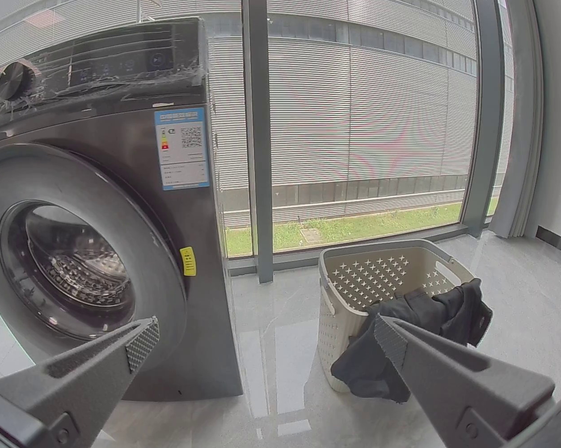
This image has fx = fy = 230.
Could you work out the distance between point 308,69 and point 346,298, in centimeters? Just about 90.3 cm.
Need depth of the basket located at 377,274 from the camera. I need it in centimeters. Roughly 69.7 cm.
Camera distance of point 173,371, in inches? About 18.0 in from the camera.
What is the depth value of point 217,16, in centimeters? Approximately 68.0 cm.
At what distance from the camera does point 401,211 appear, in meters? Looks like 1.294 m.
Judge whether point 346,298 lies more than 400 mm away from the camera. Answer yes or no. yes
